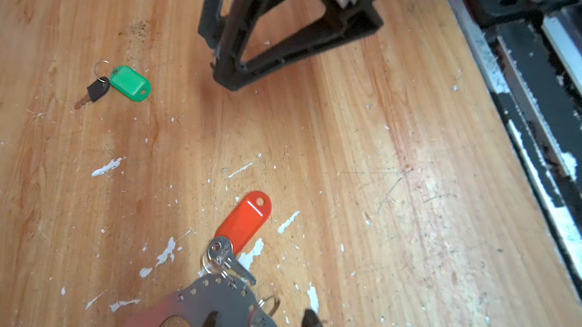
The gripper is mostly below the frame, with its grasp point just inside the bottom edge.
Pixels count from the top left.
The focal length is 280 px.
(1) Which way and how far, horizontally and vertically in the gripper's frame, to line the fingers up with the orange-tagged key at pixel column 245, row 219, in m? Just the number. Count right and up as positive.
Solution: [-0.009, -0.029]
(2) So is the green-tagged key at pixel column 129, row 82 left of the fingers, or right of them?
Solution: left
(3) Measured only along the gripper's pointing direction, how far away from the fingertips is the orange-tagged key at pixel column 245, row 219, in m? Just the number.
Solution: 0.094
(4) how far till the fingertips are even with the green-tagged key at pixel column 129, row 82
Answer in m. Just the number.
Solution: 0.198
